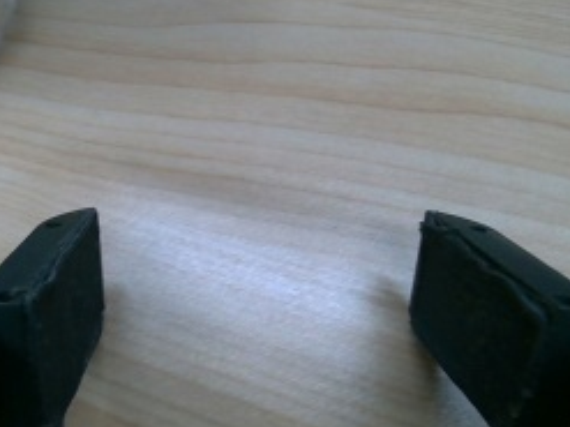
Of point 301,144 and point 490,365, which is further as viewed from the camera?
point 301,144

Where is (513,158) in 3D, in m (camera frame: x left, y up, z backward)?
(-0.057, 0.014, -0.135)

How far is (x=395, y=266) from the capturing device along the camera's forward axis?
0.115 meters

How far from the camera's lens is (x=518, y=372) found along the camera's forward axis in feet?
0.225

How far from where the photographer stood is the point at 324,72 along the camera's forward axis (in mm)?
143

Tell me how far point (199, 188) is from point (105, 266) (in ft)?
0.096

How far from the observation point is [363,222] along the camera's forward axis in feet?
0.393

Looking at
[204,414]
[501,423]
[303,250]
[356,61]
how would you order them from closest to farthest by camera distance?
[501,423] < [204,414] < [303,250] < [356,61]

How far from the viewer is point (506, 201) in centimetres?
12.8

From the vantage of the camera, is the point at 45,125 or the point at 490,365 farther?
the point at 45,125

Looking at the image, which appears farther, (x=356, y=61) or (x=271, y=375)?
(x=356, y=61)

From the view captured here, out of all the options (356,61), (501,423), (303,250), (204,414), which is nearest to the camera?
(501,423)

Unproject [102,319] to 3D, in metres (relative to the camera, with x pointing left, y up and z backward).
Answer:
(0.037, -0.021, -0.097)

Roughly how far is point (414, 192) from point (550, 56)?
0.219 ft

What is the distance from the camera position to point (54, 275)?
6.4 centimetres

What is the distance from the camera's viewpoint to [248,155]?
0.126 metres

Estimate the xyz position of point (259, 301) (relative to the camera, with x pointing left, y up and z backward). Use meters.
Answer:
(0.006, -0.019, -0.107)

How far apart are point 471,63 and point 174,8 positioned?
0.289 feet

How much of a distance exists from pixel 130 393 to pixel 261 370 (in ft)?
0.086

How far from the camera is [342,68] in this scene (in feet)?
0.475

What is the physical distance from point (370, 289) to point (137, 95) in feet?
0.256

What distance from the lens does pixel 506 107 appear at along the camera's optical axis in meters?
0.144

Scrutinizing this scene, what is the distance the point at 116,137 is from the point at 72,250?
0.059m
